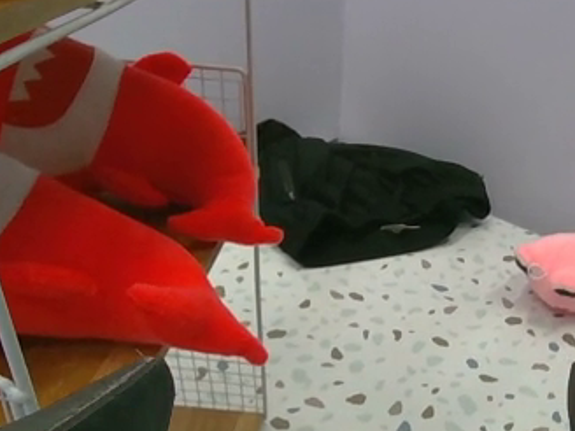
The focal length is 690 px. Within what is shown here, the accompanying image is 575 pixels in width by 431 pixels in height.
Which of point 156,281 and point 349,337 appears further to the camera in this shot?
point 349,337

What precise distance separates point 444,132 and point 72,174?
2.472 feet

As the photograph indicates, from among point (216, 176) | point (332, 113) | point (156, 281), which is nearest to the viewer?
point (156, 281)

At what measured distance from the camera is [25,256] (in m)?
0.294

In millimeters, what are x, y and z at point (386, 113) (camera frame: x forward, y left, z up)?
(1133, -165, 169)

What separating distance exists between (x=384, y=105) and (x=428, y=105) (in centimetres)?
9.3

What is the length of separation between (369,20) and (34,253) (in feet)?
2.941

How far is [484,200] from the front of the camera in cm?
92.7

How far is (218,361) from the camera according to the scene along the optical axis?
0.697 meters

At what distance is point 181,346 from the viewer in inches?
11.46

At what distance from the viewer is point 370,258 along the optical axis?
2.839ft

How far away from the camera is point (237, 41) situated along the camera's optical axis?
101.5 cm

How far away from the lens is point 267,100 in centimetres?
109.1

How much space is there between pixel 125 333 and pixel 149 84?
0.180 metres

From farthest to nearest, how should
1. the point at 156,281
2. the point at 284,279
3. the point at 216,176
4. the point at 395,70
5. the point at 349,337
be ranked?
the point at 395,70, the point at 284,279, the point at 349,337, the point at 216,176, the point at 156,281

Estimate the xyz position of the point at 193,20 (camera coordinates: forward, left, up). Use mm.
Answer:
(952, 119, 257)

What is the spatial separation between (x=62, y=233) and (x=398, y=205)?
0.666 m

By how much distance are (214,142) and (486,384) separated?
15.68 inches

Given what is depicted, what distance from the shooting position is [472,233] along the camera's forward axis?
0.921 m

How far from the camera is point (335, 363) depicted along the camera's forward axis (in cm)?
69.0

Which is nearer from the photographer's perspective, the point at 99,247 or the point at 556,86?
the point at 99,247

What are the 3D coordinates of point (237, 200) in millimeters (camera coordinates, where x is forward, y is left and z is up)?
(405, 27, 8)
